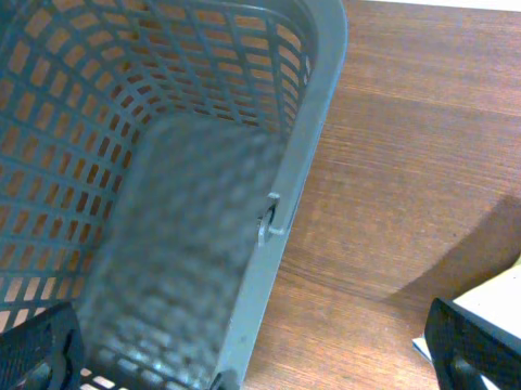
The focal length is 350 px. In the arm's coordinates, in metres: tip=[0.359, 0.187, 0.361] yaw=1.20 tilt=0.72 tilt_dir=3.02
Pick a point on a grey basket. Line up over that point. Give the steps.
Grey basket: pixel (117, 115)
Spot straight below the gripper: (315, 289)
Gap right in the image ≈ -0.243 m
Gap up in the image ≈ 0.219 m
Image right, in the arm's axes = (cos(yaw), sin(yaw)) = (cos(1.20), sin(1.20)) = (0.362, 0.932)
Image up, in the arm's axes = (-sin(yaw), cos(yaw)) = (-0.932, 0.362)
Move = gap right * image right + gap up * image up = -0.243 * (0.362, 0.932) + 0.219 * (-0.932, 0.362) = (-0.292, -0.147) m
Goal = tip + move = (0.359, 0.187) + (-0.292, -0.147) = (0.067, 0.040) m
Length of the move = sqrt((-0.292)^2 + (-0.147)^2) = 0.327 m
Lined up to begin with (within 0.02 m)? 0.327 >= 0.02, so no
